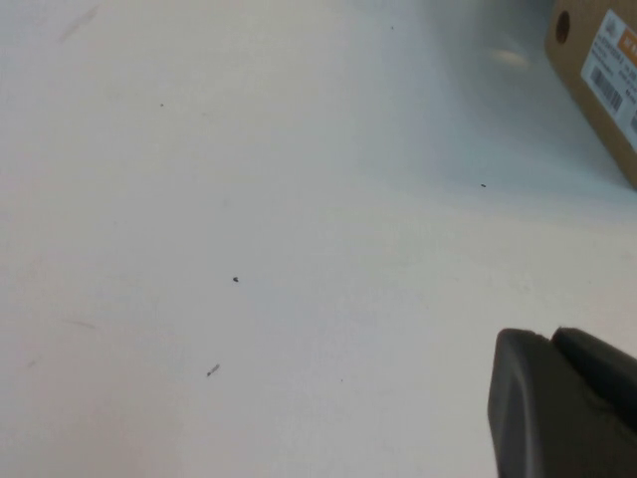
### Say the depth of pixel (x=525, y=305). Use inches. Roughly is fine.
11 inches.

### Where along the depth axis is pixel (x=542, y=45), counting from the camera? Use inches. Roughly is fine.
20 inches.

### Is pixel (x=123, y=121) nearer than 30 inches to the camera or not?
Yes.

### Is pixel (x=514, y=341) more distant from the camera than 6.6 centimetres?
Yes.

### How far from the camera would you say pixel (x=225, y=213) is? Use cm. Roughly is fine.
31 centimetres.

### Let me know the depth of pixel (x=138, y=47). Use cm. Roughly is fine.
43 centimetres.

